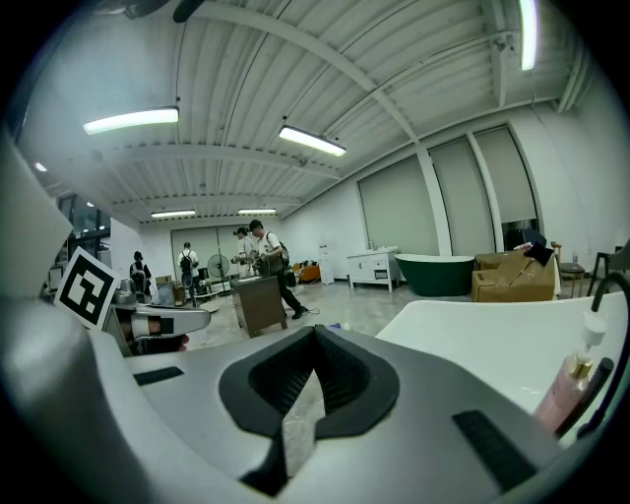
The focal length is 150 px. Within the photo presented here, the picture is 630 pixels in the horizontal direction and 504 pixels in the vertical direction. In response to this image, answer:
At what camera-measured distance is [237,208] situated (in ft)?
14.484

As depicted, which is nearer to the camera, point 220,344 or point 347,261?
point 220,344

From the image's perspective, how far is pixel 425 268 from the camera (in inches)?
73.23

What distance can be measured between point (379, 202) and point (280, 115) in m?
2.553

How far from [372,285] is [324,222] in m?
2.284

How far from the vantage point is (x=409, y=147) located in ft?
7.464

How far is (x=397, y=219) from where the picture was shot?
284.5 centimetres

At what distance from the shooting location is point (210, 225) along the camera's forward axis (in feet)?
14.120

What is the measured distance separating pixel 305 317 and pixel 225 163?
3059mm

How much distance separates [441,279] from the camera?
1.749m

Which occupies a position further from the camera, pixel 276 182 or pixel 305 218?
pixel 305 218

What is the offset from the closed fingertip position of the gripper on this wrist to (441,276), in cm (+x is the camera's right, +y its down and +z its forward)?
(179.2, 28.0, 163.1)

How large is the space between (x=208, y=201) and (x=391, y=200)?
4348mm

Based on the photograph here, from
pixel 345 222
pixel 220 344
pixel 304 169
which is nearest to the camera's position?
pixel 220 344

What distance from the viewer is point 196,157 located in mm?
1644

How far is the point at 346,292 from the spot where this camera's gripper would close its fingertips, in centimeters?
304.6

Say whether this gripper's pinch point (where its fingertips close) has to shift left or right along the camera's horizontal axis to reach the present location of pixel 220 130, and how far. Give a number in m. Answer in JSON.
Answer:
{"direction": "left", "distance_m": 1.335}

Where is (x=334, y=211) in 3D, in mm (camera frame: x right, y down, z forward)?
(505, -1158, 4034)

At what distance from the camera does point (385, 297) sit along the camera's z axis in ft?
7.522

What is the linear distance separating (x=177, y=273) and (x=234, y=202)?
315.2cm

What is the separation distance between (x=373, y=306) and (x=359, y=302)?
0.955 feet

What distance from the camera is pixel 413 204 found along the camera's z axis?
2532mm

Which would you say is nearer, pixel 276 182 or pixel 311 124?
pixel 311 124

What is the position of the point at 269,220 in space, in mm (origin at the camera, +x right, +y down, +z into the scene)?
(-1710, -1196, 5229)

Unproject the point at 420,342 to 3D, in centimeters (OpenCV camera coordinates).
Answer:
(54.5, 46.5, 61.0)

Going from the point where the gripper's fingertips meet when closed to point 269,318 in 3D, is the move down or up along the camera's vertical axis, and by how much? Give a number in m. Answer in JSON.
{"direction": "down", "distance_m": 0.692}

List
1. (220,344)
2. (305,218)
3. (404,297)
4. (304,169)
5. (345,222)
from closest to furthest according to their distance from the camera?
(220,344)
(404,297)
(304,169)
(345,222)
(305,218)
